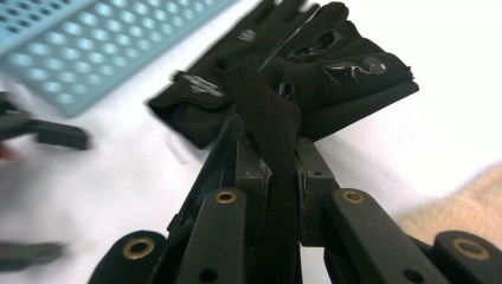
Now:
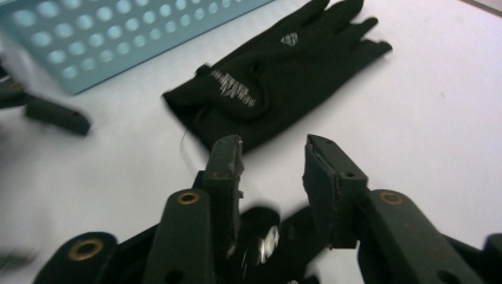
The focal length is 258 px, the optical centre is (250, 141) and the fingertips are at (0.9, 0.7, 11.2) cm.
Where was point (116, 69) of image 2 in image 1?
[104, 88]
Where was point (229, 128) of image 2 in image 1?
[203, 120]
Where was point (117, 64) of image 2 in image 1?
[104, 84]
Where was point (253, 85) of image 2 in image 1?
[220, 80]
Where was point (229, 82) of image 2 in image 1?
[199, 81]
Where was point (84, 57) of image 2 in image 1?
[75, 83]
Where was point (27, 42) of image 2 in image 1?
[25, 77]
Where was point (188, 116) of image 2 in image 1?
[168, 116]
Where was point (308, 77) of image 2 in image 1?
[265, 65]
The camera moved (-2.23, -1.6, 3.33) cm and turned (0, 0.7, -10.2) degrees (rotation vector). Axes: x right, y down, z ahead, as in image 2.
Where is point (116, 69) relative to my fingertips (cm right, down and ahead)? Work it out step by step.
Match in image 1: (104, 88)
Lens distortion: small
Corrected for the turn = (104, 88) rotated by (0, -0.7, 10.2) degrees = (112, 62)
Parallax in y = 62 - 69 = -7 px, too small to triangulate
Depth by eye: about 22.7 cm
Right of the camera = (x - centre x) * depth / focal length = (116 - 250) * 22.7 / 258 = -11.8 cm
Down from the camera = (y - centre y) * depth / focal length = (69 - 141) * 22.7 / 258 = -6.3 cm
From the fingertips = (right, down, depth) - fingertips = (-11.8, -6.3, 22.7) - (0.9, 0.7, 11.2) = (-12.7, -7.0, 11.5) cm
Would closing now pinch that exact spot? no
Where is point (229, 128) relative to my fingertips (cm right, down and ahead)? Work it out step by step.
Match in image 1: (203, 120)
Lens distortion: small
Corrected for the turn = (203, 120) rotated by (0, -0.7, 10.2) degrees = (204, 112)
Parallax in x = 204 - 229 = -25 px
Pixels from centre = 204 - 250 = -46 px
Depth = (focal length * move right - pixels from centre * move ahead) / parallax = (258 * (-2.23) - (-46) * 3.33) / (-25) = (-575.34 - (-153.18)) / (-25) = -422.16 / (-25) = 16.9 cm
Right of the camera = (x - centre x) * depth / focal length = (229 - 250) * 16.9 / 258 = -1.4 cm
Down from the camera = (y - centre y) * depth / focal length = (128 - 141) * 16.9 / 258 = -0.9 cm
From the fingertips = (right, down, depth) - fingertips = (-1.4, -0.9, 16.9) - (0.9, 0.7, 11.2) = (-2.3, -1.6, 5.7) cm
Would closing now pinch that exact spot? no
